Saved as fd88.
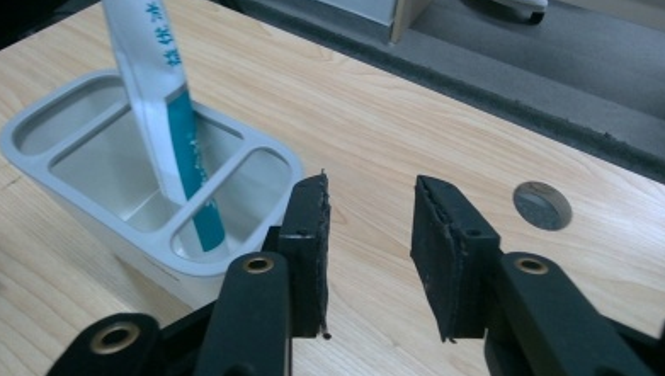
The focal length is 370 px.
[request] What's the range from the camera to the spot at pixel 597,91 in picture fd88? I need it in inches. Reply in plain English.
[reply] That's 53.7 inches.
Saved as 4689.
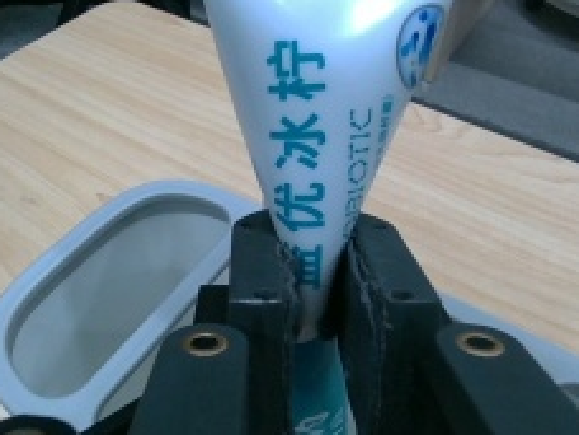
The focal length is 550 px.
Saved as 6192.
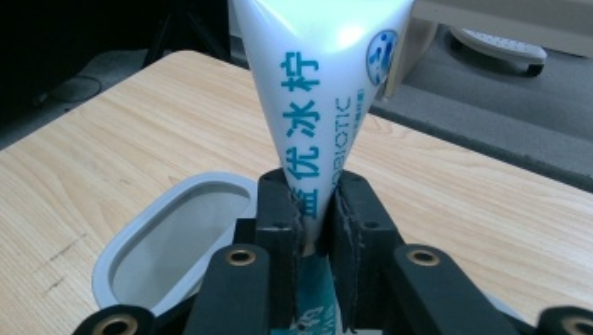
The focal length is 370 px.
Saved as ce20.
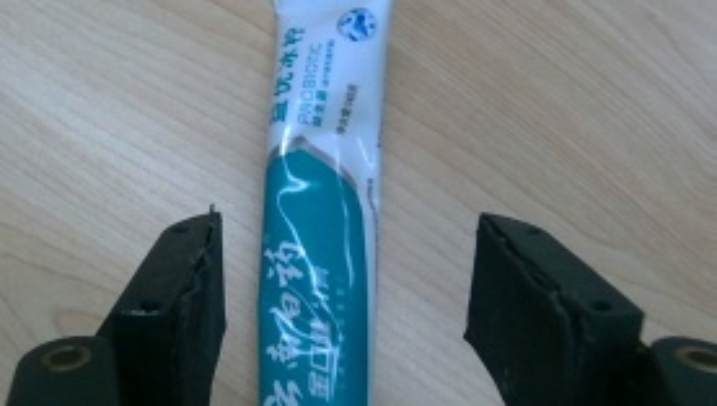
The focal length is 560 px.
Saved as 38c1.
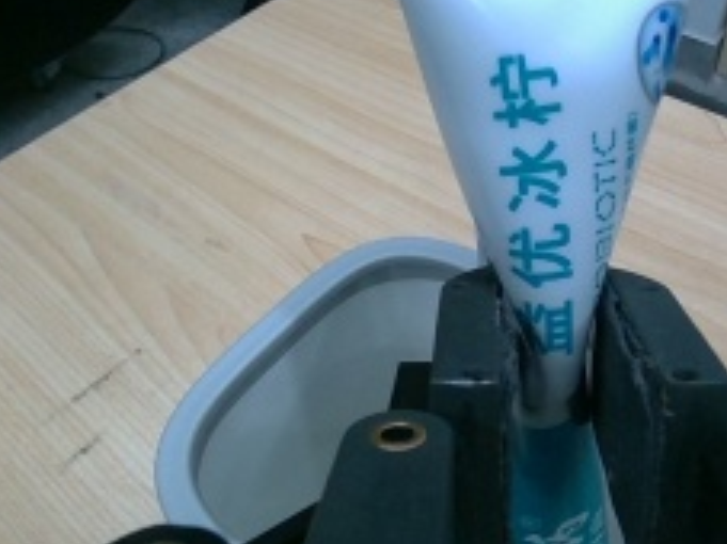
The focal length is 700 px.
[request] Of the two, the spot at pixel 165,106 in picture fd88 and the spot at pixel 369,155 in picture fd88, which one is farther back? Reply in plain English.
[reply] The farther one is the spot at pixel 369,155 in picture fd88.
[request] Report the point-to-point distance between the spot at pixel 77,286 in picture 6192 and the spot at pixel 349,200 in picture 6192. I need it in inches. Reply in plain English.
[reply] Around 9.4 inches, point to point.
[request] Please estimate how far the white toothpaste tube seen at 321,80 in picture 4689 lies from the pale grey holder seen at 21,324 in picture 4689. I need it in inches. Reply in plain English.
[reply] Around 4.0 inches, point to point.
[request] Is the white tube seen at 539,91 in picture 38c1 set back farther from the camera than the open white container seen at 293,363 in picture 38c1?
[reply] no
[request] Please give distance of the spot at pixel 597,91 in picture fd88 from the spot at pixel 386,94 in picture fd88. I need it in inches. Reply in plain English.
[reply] 54.6 inches or so.
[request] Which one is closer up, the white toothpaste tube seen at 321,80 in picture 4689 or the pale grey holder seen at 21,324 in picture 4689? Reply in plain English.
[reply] The nearer one is the white toothpaste tube.
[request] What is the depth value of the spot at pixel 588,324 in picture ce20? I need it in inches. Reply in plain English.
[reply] The spot at pixel 588,324 in picture ce20 sits about 2.8 inches away.
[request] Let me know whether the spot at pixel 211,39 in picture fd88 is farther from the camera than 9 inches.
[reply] yes
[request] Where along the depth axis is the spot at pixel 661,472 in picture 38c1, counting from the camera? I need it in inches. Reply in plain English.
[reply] 2.8 inches.
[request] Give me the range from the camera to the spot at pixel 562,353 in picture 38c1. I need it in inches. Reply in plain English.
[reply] 3.5 inches, roughly.
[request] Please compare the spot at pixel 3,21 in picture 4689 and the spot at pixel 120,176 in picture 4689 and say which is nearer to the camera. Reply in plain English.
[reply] It's the spot at pixel 120,176 in picture 4689.
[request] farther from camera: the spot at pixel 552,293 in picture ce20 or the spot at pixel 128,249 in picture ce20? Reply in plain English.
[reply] The spot at pixel 128,249 in picture ce20, by depth.
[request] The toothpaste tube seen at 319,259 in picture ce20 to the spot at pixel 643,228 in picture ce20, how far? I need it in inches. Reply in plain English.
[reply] Just about 5.0 inches.
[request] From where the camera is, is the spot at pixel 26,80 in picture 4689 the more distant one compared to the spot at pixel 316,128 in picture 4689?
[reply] yes
